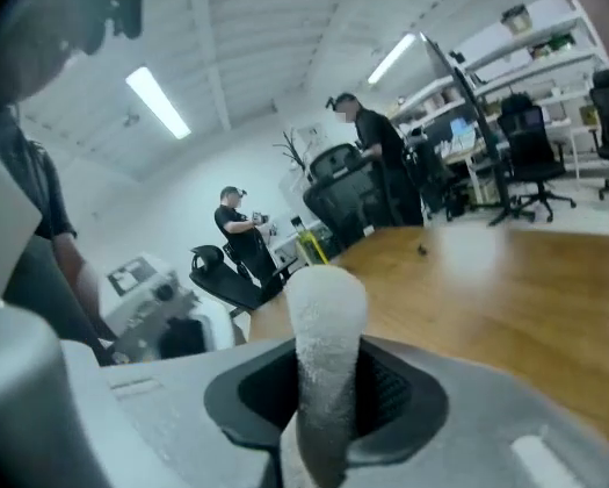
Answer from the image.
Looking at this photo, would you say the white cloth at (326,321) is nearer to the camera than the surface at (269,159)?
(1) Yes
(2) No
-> (1) Yes
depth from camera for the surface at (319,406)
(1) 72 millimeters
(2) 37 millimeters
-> (1) 72 millimeters
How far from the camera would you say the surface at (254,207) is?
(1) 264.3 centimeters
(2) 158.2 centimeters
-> (1) 264.3 centimeters
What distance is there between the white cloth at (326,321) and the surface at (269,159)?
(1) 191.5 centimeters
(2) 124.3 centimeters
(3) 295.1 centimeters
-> (3) 295.1 centimeters
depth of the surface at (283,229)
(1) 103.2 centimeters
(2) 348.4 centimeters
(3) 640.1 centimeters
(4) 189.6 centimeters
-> (4) 189.6 centimeters
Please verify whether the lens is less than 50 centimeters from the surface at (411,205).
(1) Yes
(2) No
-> (2) No
